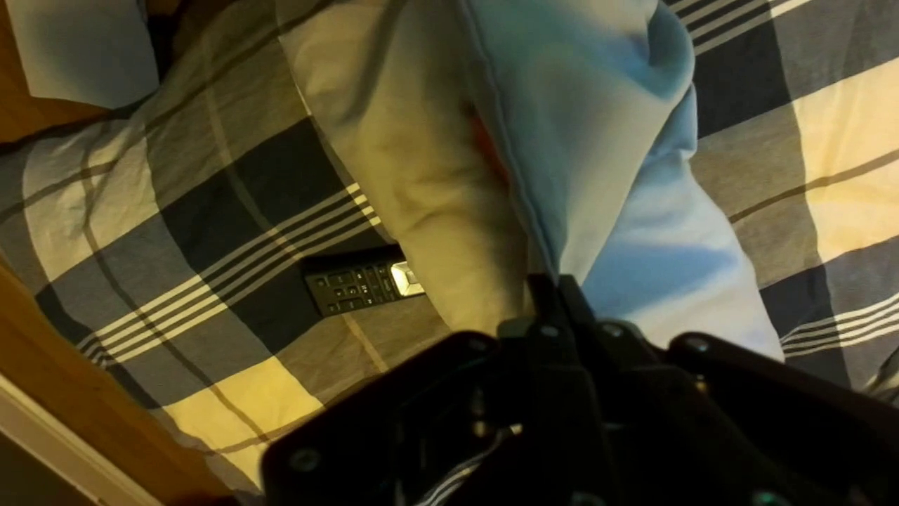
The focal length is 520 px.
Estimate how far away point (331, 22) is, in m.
0.37
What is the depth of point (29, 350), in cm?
121.9
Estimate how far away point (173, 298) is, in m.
0.46
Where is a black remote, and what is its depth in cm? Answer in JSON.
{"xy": [355, 285], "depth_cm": 42.3}
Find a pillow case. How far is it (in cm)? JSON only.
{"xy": [618, 140], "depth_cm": 17.8}
